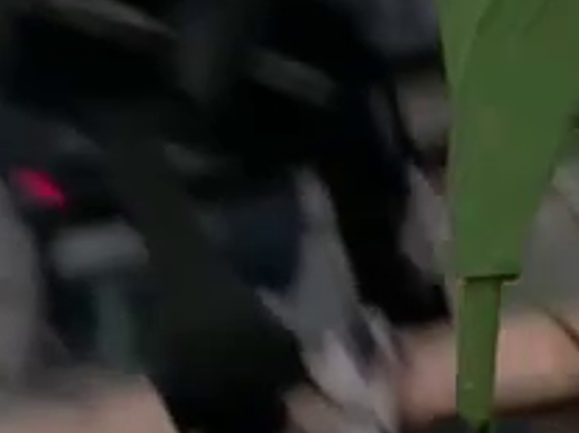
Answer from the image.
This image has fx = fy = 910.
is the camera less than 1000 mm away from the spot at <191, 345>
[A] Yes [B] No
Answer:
[A] Yes
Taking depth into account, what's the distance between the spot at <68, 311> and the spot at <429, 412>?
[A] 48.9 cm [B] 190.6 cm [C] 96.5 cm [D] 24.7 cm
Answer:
[C] 96.5 cm
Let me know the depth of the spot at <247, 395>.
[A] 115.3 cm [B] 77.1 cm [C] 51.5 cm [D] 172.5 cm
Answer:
[C] 51.5 cm
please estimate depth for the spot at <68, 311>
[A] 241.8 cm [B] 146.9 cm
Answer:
[B] 146.9 cm
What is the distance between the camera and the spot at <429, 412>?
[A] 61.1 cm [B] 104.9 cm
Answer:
[A] 61.1 cm
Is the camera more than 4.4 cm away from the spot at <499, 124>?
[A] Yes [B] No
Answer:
[A] Yes
